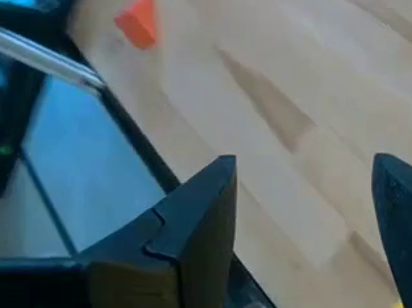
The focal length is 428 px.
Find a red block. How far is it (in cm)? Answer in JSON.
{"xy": [136, 20], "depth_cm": 41.5}
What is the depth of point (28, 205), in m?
2.375
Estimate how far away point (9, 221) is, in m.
2.528
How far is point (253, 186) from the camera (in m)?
0.343
